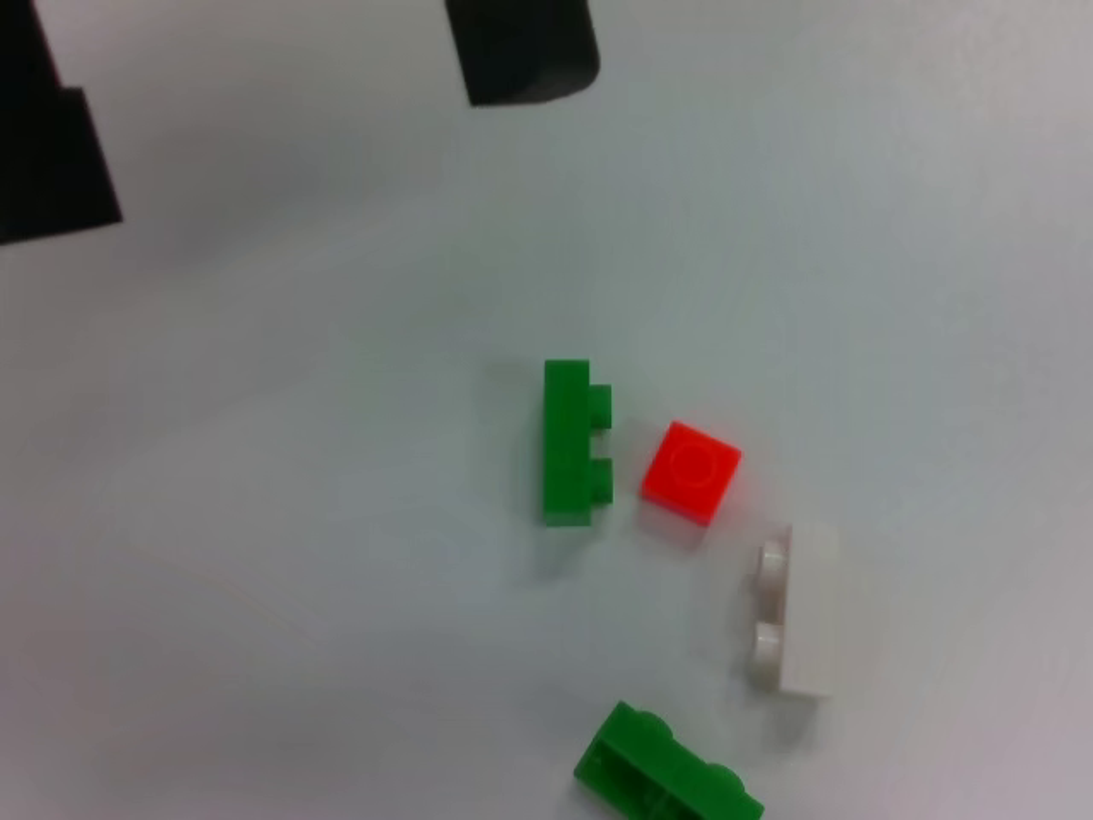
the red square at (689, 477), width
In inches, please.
I'd put it at 0.6 in.

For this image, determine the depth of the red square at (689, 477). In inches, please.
It's 8.1 in away.

